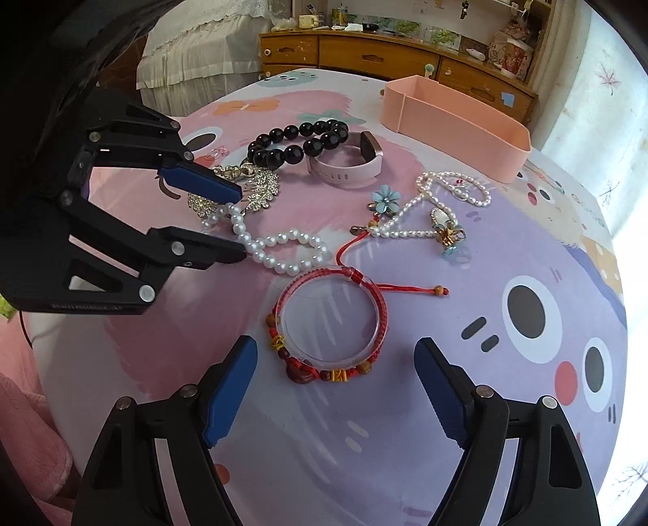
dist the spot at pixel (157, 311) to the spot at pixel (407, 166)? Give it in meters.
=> 0.231 meters.
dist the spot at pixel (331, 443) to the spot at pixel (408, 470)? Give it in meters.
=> 0.043 meters.
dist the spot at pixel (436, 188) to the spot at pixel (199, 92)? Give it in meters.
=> 1.623 meters.
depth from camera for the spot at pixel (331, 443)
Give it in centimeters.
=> 10.1 centimeters.
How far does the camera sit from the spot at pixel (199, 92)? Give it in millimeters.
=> 1023 millimeters.
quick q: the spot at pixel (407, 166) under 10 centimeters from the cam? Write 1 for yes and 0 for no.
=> 0
